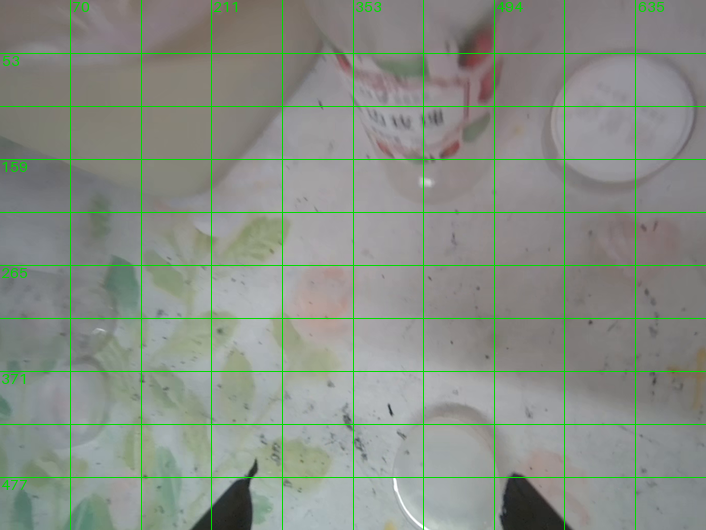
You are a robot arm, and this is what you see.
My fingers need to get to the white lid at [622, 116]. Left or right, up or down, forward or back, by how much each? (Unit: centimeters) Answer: About 12.4 centimetres to the right, 8.6 centimetres up and 13.3 centimetres forward.
